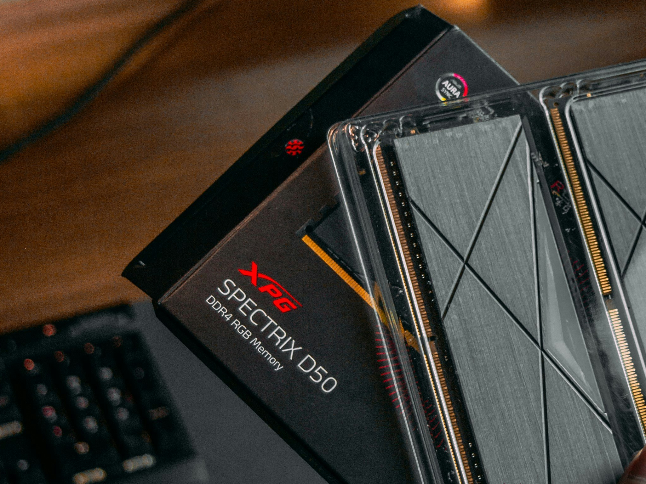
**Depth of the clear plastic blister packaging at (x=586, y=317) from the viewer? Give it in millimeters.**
About 606 millimeters from the camera.

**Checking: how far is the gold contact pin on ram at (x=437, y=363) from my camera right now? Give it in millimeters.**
The camera is 598 millimeters from the gold contact pin on ram at (x=437, y=363).

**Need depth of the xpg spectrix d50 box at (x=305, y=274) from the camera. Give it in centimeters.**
About 61.5 centimeters.

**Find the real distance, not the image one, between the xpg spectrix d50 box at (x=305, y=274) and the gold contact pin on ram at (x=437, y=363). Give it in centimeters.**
Close to 5.3 centimeters.

